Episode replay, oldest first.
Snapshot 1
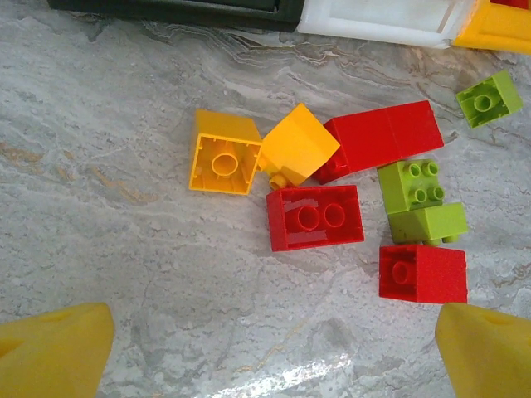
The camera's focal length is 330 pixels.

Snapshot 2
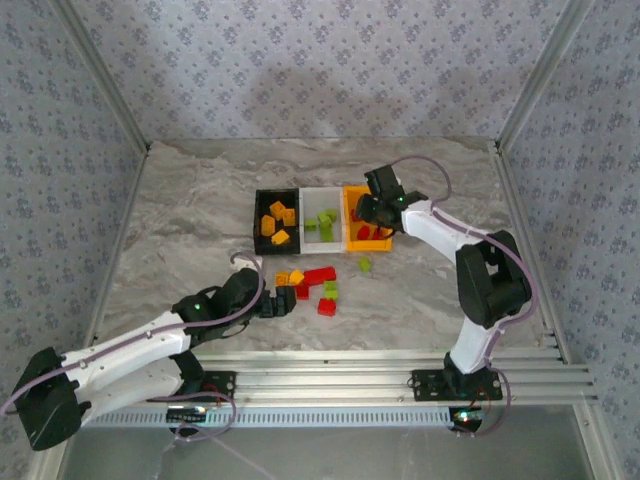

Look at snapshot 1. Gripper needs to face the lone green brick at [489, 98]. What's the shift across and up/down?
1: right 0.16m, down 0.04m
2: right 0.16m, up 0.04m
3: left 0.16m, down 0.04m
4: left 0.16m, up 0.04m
2
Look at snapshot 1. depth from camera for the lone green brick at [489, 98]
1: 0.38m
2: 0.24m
2
